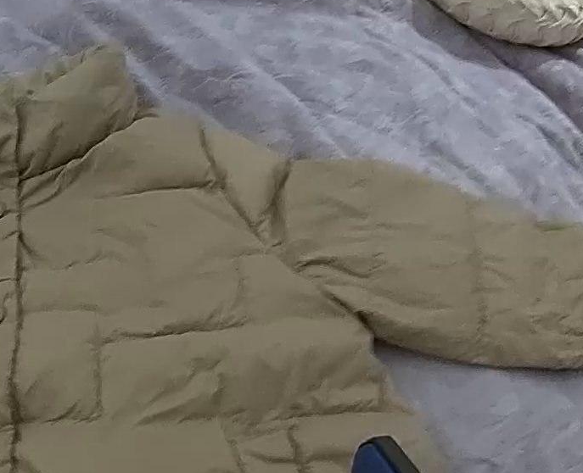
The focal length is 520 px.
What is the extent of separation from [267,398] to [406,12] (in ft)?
1.868

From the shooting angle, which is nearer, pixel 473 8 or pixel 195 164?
pixel 195 164

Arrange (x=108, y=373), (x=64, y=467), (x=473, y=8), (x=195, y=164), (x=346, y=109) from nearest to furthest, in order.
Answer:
(x=64, y=467) < (x=108, y=373) < (x=195, y=164) < (x=346, y=109) < (x=473, y=8)

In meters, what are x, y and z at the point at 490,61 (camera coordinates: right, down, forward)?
(0.289, -0.241, 0.671)

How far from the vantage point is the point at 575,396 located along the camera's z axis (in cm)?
38.8

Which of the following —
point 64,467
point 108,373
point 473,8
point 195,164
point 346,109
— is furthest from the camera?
point 473,8

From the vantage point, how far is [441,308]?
384mm

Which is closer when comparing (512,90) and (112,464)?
(112,464)

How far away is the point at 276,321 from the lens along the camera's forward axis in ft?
1.138

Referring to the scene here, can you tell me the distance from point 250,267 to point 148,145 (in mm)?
135

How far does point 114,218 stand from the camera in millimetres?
381

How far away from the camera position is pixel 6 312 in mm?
321

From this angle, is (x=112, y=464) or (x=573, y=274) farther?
(x=573, y=274)

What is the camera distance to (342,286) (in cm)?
37.4

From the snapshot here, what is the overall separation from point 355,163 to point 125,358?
9.85 inches

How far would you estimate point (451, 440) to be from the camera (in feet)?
1.145

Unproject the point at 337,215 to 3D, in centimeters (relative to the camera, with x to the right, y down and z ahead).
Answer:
(3.6, -1.6, 40.9)

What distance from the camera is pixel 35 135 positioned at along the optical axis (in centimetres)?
38.8

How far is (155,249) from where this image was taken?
1.208ft

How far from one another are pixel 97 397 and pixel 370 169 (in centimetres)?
28.7

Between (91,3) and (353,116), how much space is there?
314mm

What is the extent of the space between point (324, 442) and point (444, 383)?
116 millimetres

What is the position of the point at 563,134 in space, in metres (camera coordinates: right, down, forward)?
(0.344, -0.129, 0.582)
